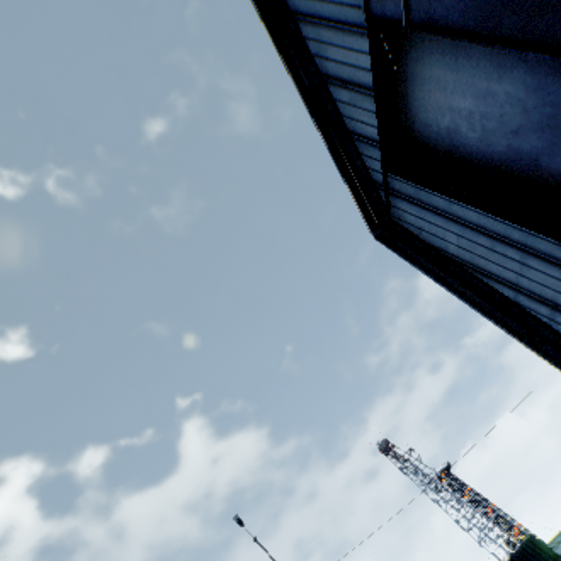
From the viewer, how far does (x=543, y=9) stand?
911 centimetres

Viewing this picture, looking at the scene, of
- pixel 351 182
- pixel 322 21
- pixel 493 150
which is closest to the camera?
pixel 493 150

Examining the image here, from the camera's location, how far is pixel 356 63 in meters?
13.1

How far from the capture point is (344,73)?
13.5 m

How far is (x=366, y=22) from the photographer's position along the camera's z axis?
12057 mm

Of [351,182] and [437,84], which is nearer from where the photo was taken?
[437,84]

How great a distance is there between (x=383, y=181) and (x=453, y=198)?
2.26 m

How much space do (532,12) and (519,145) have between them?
2.85 metres

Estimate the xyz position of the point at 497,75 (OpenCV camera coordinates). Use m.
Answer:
(4.02, -3.63, 11.12)

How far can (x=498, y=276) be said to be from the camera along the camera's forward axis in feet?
44.1

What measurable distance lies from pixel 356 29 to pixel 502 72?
3.21 meters

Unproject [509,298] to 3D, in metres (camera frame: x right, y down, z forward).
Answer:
(5.60, 0.57, 13.60)

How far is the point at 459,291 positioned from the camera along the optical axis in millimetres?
14514

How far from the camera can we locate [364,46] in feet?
41.3

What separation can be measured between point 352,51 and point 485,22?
3.54 m

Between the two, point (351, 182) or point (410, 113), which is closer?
point (410, 113)

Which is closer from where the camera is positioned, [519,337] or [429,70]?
[429,70]

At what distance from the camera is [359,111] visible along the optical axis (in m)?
13.9

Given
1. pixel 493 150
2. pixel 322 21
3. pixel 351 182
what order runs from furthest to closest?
1. pixel 351 182
2. pixel 322 21
3. pixel 493 150

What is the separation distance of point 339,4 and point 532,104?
4462 mm

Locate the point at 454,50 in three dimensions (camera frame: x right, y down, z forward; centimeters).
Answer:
(333, -422, 1153)

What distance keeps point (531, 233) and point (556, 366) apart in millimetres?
3522

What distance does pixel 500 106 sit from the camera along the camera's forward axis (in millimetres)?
11427
